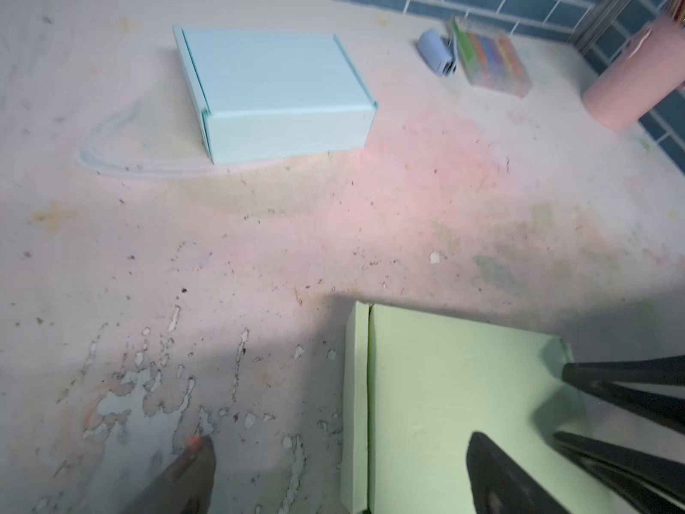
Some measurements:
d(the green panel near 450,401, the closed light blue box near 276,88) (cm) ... 25.5
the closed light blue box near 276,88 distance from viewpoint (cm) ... 25.1
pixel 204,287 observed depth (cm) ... 19.9
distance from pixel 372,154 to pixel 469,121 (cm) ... 17.2
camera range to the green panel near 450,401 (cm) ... 15.8
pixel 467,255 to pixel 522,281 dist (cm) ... 6.1
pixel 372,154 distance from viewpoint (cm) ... 31.1
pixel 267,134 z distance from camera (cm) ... 25.0
